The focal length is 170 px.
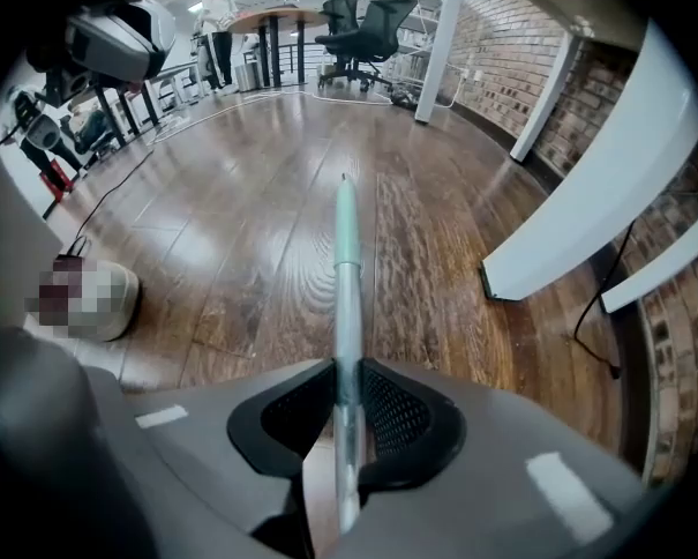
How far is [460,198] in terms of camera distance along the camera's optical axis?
0.269 meters

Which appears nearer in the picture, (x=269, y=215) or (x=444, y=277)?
(x=444, y=277)

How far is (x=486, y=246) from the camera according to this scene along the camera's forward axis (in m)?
0.216

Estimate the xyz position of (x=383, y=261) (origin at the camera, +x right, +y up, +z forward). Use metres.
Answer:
(0.038, 0.020, 0.187)

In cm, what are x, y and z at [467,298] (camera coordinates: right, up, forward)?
(13.4, -2.2, 17.4)

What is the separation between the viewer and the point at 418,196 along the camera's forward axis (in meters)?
0.252

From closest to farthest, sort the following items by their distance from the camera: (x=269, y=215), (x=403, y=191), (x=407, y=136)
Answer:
(x=269, y=215)
(x=403, y=191)
(x=407, y=136)

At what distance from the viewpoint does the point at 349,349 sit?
0.369 ft

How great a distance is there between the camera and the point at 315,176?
0.256 m

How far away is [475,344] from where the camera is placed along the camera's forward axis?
0.150 m

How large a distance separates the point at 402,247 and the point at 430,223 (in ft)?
0.235

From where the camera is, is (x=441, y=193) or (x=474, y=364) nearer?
(x=474, y=364)

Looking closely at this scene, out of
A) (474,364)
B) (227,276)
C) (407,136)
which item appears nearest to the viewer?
(474,364)

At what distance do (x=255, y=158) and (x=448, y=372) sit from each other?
1.496ft

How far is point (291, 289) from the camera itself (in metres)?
0.164

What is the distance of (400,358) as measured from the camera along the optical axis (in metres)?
0.142

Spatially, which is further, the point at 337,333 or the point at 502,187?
the point at 502,187

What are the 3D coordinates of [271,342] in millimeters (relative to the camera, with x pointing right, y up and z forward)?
(-67, -55, 140)

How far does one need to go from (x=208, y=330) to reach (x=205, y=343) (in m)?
0.012

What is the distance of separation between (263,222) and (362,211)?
0.427 ft

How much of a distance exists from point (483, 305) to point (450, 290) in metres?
0.048

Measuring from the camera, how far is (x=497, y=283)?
0.158m

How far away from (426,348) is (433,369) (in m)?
0.020
